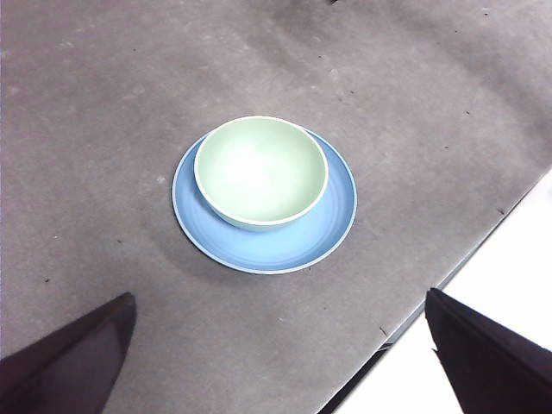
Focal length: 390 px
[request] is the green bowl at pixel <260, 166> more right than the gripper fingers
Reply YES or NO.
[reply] NO.
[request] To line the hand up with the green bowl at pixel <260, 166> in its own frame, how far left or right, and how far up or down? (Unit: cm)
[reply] left: 2.7, down: 4.4
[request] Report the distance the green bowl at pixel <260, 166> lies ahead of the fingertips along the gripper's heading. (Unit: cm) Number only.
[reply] 34.0
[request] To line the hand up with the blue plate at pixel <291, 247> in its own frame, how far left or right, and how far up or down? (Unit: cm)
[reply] right: 0.9, down: 11.3
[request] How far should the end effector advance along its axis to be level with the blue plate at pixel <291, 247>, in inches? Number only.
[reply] 10.4
